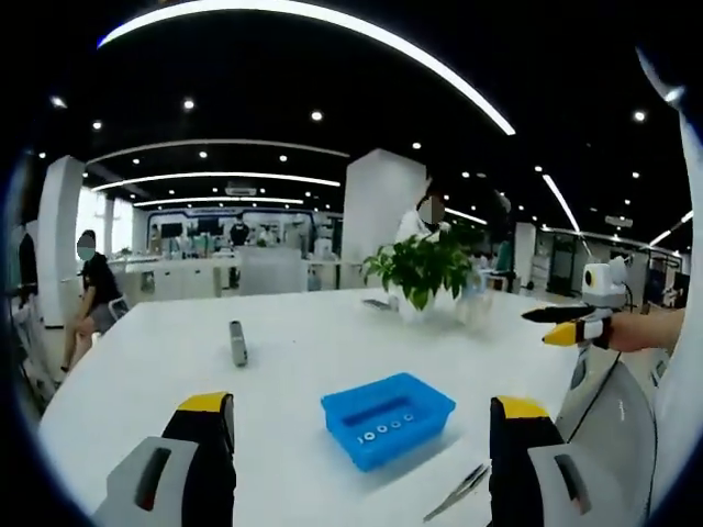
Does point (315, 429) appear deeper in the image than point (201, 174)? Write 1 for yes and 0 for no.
0
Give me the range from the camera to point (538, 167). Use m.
2.49 m
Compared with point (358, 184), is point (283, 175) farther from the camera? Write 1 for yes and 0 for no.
1
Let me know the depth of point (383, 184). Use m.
2.78 m
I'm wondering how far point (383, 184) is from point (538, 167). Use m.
2.52 m
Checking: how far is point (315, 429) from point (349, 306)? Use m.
0.69 m
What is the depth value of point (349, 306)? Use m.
0.97 m
